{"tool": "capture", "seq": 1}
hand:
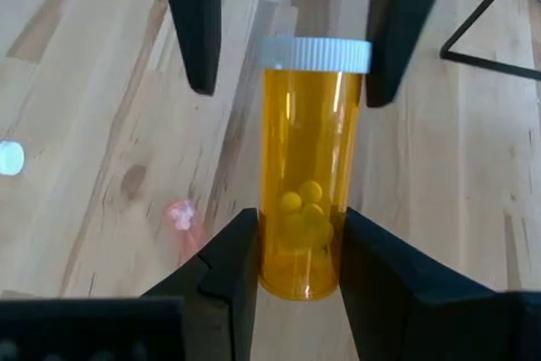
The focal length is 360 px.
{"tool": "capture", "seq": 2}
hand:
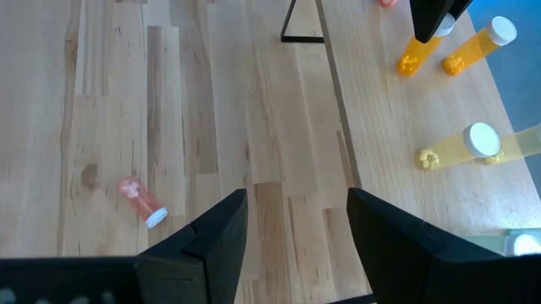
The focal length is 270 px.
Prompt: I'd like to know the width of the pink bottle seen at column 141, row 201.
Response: 26 mm

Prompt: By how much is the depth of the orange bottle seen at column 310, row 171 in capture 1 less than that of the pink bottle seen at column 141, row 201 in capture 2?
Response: 243 mm

